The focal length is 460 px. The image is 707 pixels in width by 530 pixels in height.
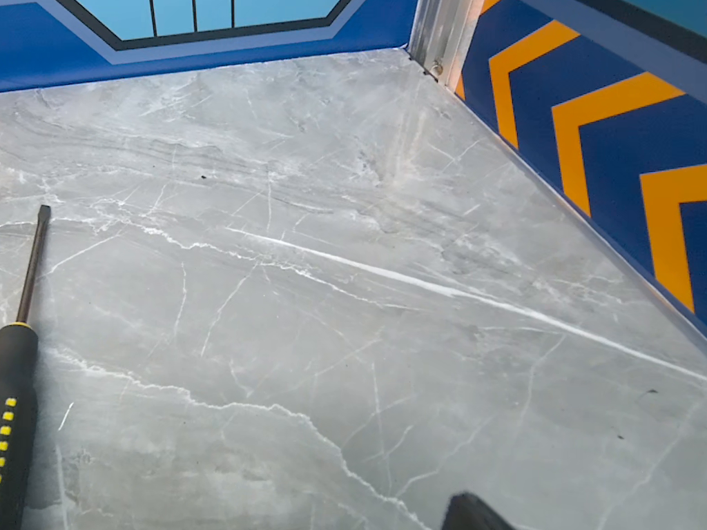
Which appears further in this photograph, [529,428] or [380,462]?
[529,428]

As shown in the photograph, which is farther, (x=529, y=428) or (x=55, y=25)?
(x=55, y=25)

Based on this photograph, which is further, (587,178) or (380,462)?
(587,178)

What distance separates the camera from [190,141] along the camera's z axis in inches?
12.34

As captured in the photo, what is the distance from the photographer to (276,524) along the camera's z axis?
0.550ft

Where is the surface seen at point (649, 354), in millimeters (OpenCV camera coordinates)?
(124, 37, 254)

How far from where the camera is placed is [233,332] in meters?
0.216

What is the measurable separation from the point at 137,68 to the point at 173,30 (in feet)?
0.156

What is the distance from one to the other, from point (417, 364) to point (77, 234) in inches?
7.55

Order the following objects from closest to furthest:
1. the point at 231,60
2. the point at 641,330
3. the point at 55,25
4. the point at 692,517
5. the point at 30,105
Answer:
the point at 692,517
the point at 641,330
the point at 30,105
the point at 55,25
the point at 231,60

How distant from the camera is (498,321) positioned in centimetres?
25.1

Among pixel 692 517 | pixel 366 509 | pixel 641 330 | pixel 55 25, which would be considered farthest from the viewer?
pixel 55 25

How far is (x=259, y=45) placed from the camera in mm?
438

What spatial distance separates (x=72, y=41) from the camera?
36.1 centimetres

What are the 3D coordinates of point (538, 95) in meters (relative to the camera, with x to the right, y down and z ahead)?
(0.136, -0.125, 0.420)

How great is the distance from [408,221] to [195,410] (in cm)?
16.2

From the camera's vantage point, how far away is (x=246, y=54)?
17.26 inches

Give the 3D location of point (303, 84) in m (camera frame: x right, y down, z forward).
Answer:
(-0.043, -0.140, 0.387)

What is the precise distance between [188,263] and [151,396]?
76 mm

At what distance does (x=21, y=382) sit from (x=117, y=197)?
13.7 centimetres

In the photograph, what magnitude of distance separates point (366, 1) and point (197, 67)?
6.69 inches

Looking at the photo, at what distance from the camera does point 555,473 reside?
0.205 meters

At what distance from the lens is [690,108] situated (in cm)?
32.6
